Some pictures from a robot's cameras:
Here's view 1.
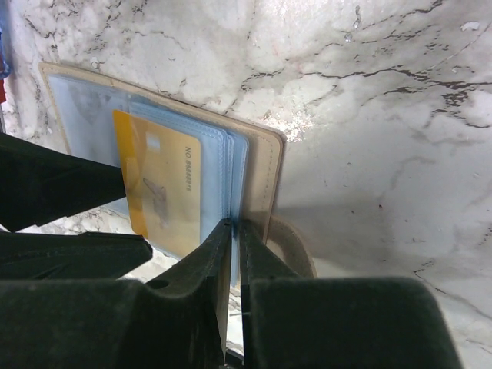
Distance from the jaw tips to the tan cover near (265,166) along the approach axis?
0.9 cm.
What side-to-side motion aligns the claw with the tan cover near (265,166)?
Right by 1.3 cm.
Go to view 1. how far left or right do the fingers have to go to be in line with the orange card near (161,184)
Left by 4.0 cm.
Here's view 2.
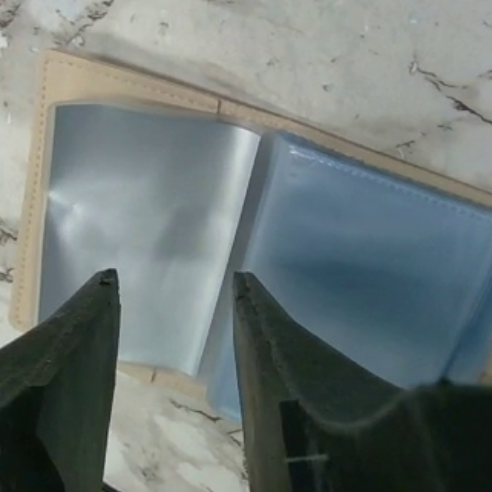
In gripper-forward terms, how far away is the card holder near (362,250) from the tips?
1.1 cm.
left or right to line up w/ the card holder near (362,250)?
Right.
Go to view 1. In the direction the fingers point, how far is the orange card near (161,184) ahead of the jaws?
2.2 cm.
